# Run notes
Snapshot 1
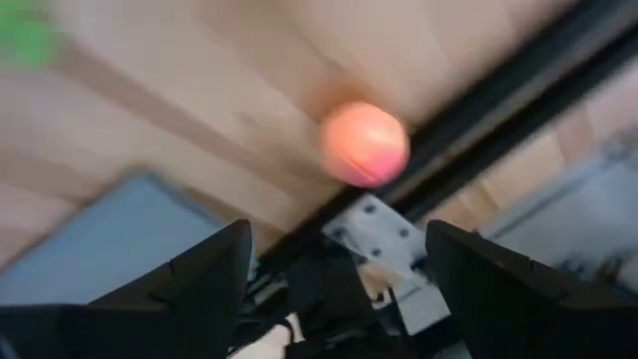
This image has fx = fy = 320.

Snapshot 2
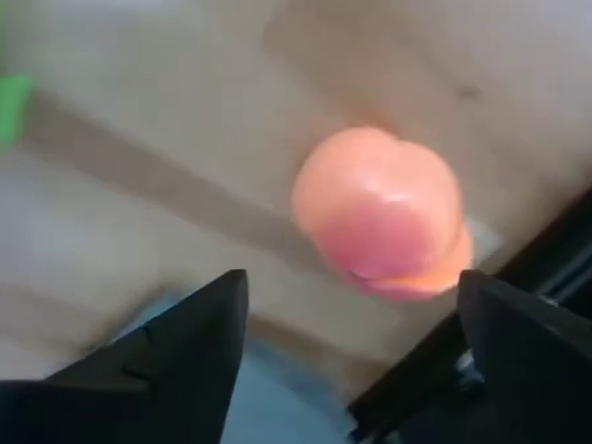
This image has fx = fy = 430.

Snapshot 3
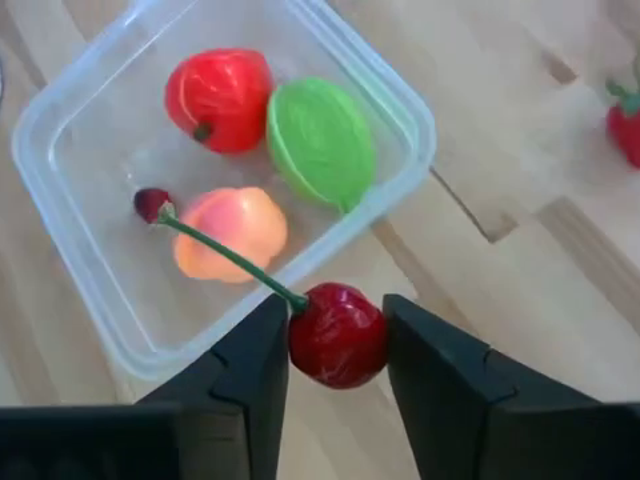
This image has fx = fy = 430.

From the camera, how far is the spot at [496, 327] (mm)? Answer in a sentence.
From the viewpoint of this photo, the spot at [496, 327] is 215 mm away.
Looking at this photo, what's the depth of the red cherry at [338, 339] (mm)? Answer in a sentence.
The estimated depth of the red cherry at [338, 339] from the camera is 93 mm.
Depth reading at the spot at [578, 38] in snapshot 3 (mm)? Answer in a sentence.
The depth of the spot at [578, 38] in snapshot 3 is 229 mm.
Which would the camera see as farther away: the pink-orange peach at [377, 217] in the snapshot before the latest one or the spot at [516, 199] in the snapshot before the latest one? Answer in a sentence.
Seen from the camera, of the pink-orange peach at [377, 217] in the snapshot before the latest one and the spot at [516, 199] in the snapshot before the latest one the further one is the spot at [516, 199] in the snapshot before the latest one.
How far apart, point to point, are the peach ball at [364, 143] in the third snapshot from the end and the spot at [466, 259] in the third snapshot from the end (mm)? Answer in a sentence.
The real-world distance between the peach ball at [364, 143] in the third snapshot from the end and the spot at [466, 259] in the third snapshot from the end is approximately 109 mm.
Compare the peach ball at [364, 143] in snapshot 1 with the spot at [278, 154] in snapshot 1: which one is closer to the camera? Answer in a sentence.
Measured from the camera, the closer of the peach ball at [364, 143] in snapshot 1 and the spot at [278, 154] in snapshot 1 is the peach ball at [364, 143] in snapshot 1.
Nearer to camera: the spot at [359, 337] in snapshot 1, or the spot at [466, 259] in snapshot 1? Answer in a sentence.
Out of the spot at [359, 337] in snapshot 1 and the spot at [466, 259] in snapshot 1, closest to the camera is the spot at [466, 259] in snapshot 1.
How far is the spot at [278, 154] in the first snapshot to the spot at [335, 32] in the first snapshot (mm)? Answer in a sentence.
Between the spot at [278, 154] in the first snapshot and the spot at [335, 32] in the first snapshot, the distance is 85 mm.
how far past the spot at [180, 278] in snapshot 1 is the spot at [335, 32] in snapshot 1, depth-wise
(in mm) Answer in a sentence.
The difference in camera distance, the spot at [335, 32] in snapshot 1 minus the spot at [180, 278] in snapshot 1, is 113 mm.
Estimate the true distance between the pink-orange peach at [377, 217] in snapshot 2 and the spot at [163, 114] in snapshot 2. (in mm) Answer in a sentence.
The distance of the pink-orange peach at [377, 217] in snapshot 2 from the spot at [163, 114] in snapshot 2 is about 72 mm.
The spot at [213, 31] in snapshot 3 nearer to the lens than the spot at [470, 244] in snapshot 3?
nope
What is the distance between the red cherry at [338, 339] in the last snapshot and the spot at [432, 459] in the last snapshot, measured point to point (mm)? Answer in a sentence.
The Euclidean distance from the red cherry at [338, 339] in the last snapshot to the spot at [432, 459] in the last snapshot measures 29 mm.
